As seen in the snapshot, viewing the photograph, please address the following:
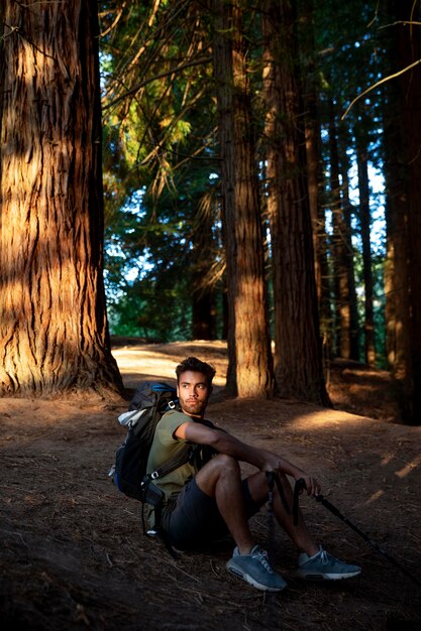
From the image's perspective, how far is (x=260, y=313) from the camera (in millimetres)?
10516

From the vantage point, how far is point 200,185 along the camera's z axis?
21.5 metres

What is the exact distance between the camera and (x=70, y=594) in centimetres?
316

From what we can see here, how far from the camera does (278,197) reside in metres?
12.1

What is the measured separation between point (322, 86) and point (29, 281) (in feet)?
29.8

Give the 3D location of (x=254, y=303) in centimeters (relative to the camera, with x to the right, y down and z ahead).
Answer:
(66, -17, 1049)

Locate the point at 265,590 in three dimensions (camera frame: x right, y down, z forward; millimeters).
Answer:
(305, 1538, 3953)

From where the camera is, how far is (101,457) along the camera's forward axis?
666 centimetres

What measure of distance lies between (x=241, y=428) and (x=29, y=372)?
101 inches

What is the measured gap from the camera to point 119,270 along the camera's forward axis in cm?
2436

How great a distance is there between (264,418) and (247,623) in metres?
5.69

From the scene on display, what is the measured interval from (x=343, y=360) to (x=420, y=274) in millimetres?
8202

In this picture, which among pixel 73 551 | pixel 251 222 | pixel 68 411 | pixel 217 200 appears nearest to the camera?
pixel 73 551

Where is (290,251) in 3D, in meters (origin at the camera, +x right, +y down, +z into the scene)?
(1.35, -1.09, 12.00)

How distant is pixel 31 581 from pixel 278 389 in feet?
25.4

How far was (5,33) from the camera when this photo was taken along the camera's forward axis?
812 centimetres

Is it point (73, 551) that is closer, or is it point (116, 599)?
point (116, 599)

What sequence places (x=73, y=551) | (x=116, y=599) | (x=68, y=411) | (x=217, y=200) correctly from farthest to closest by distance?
(x=217, y=200), (x=68, y=411), (x=73, y=551), (x=116, y=599)

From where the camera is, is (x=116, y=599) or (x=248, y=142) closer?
(x=116, y=599)

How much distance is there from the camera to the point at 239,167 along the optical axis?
1058 cm

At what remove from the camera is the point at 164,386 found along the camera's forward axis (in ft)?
15.0

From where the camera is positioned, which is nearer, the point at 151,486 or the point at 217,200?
the point at 151,486

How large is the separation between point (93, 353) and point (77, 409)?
30.1 inches
